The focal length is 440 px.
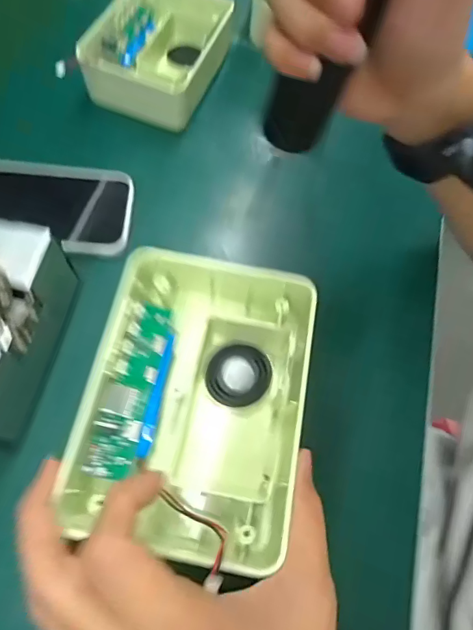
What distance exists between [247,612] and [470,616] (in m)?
0.21

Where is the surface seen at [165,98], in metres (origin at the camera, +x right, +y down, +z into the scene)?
(-0.064, -0.196, 0.377)

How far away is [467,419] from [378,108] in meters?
0.27

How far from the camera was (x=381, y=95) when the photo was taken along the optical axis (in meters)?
0.21

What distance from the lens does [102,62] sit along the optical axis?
1.209 ft

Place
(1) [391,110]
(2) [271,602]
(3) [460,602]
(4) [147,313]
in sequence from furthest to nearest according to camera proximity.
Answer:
(3) [460,602] → (4) [147,313] → (1) [391,110] → (2) [271,602]

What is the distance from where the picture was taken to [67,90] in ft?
1.43

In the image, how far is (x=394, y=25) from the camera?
0.17 metres

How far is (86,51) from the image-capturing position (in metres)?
0.37

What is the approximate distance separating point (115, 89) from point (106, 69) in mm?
17

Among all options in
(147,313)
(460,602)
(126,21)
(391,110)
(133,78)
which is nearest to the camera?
(391,110)

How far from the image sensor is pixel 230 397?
25.9cm

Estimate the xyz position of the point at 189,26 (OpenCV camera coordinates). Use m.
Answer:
(-0.048, -0.295, 0.421)

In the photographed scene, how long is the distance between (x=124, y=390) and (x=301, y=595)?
12.4cm

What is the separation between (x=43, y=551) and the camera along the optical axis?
183 mm

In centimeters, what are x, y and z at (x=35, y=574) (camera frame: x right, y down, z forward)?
(-7.7, 9.7, 17.8)

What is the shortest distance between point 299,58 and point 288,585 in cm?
22.3

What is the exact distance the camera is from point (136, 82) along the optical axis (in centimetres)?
37.0

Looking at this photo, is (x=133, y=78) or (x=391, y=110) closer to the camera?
(x=391, y=110)

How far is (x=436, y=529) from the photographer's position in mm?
375

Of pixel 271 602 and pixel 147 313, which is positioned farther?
pixel 147 313

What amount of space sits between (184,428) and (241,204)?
0.677 feet

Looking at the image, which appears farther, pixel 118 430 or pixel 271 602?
pixel 118 430
